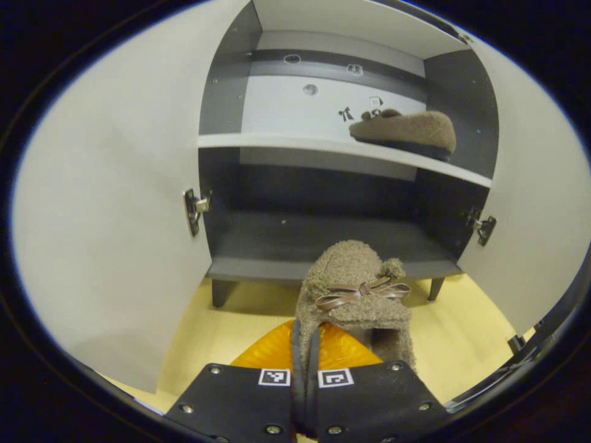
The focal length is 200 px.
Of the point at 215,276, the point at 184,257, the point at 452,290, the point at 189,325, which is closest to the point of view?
the point at 184,257

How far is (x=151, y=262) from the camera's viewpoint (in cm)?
15.9

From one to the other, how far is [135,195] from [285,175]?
1.295 ft

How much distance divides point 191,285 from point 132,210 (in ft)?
0.55

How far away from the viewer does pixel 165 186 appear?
175 mm

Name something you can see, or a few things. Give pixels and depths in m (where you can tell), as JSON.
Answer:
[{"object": "shoe cabinet", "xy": [329, 237], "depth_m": 0.417}, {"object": "fuzzy brown shoe", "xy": [357, 293]}, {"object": "light wooden floor", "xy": [201, 332], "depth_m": 0.367}]

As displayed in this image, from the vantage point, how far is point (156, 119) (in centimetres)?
12.8

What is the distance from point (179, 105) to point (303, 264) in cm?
33.2

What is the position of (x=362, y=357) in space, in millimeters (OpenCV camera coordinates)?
(36, 82, 77)

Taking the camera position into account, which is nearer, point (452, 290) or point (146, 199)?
point (146, 199)

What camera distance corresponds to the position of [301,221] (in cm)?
47.4

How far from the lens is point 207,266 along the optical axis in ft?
0.99

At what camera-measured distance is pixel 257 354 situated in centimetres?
8.2

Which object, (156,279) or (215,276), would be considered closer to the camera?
(156,279)

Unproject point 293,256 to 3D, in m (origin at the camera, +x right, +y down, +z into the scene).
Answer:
(-0.004, 0.073, 0.359)

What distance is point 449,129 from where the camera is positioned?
0.20 meters

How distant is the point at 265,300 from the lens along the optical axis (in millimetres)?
463

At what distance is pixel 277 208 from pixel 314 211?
0.10 meters
